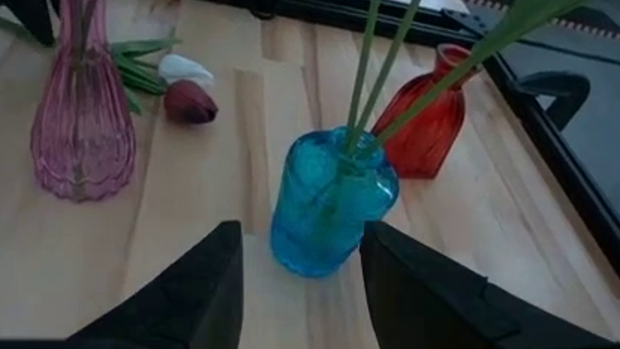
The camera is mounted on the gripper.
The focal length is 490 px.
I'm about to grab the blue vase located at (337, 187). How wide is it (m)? 0.062 m
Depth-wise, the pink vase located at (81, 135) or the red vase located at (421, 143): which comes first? The pink vase
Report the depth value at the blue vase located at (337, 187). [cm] 27.2 cm
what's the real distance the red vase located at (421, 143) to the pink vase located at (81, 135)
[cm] 25.8 cm
